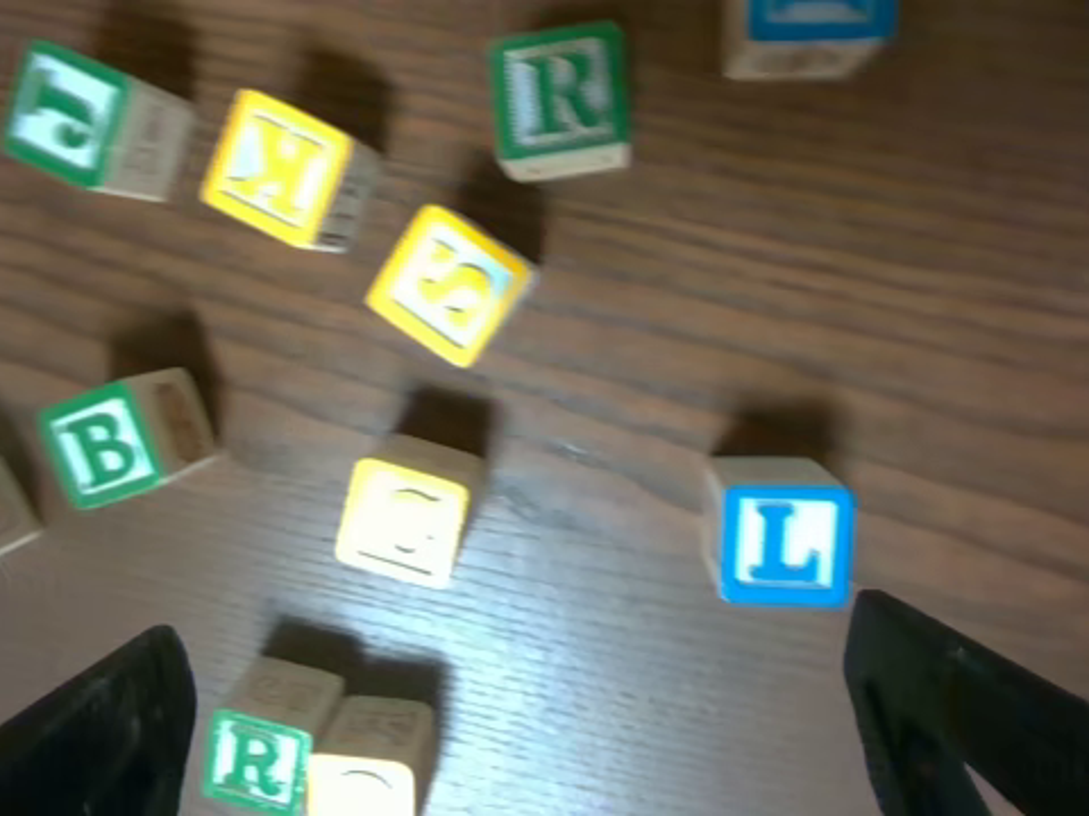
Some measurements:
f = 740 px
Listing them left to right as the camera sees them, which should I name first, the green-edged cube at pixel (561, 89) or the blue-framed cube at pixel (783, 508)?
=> The green-edged cube
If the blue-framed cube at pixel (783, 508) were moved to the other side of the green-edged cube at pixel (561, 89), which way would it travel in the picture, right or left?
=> Left
